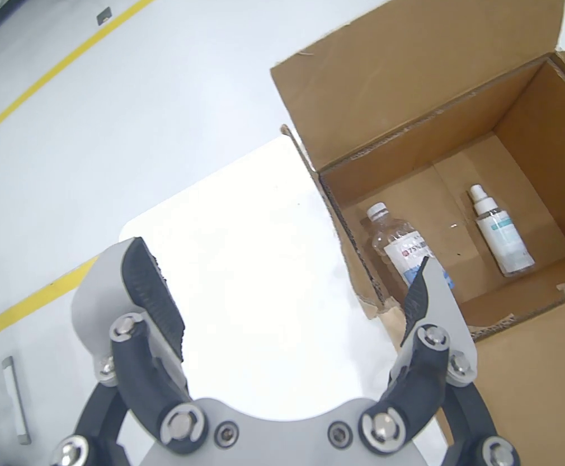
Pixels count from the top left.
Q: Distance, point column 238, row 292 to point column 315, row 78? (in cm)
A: Around 36.7 cm.
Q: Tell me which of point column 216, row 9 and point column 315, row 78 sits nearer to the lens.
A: Point column 315, row 78.
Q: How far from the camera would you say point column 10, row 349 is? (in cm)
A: Around 139.3 cm.
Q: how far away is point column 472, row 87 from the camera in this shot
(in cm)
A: Around 28.7 cm.
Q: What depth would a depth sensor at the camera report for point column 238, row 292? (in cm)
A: Around 49.0 cm.
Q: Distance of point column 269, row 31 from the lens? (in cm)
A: Around 138.0 cm.
